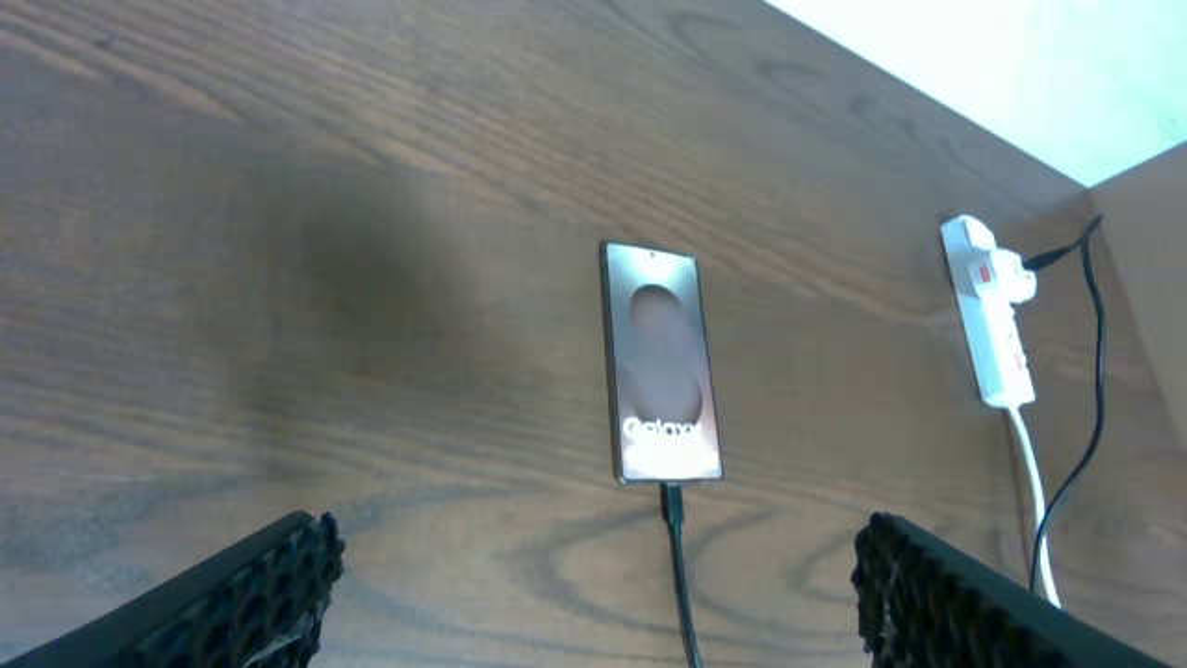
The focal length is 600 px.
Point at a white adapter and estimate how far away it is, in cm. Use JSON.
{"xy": [995, 284], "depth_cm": 58.6}
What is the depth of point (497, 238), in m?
0.376
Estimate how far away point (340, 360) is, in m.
0.307
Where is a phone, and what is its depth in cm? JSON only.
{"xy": [653, 312], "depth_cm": 41.1}
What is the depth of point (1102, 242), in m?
0.887
